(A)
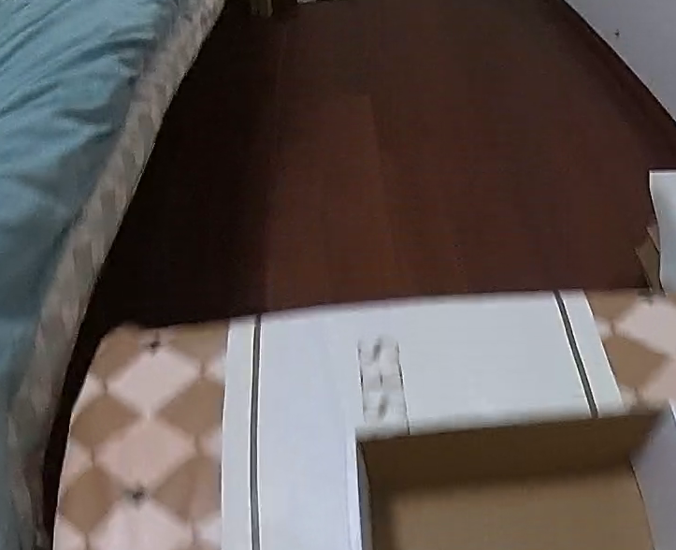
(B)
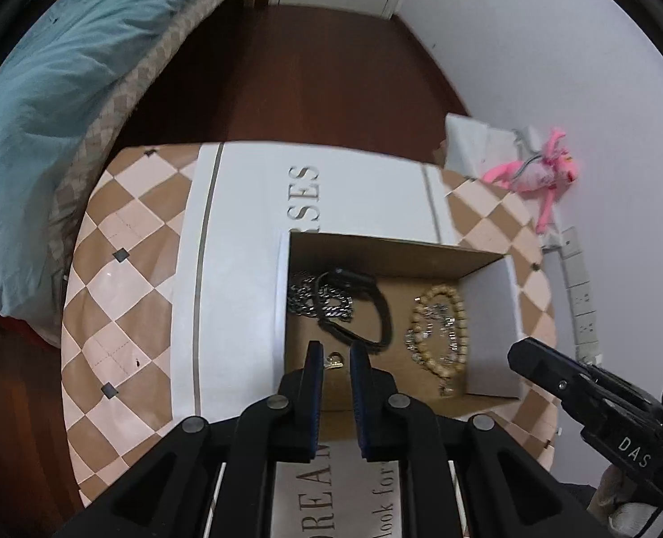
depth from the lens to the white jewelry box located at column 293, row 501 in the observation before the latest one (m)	0.33
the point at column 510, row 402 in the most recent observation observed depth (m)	0.16
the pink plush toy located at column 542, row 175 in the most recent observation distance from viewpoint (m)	0.60
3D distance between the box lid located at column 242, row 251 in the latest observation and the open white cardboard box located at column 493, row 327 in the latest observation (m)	0.23
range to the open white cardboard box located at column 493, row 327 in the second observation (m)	0.20
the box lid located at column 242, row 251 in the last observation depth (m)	0.23
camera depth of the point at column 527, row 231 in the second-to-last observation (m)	1.12
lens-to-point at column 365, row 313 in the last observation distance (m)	0.23
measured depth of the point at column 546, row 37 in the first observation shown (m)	1.82
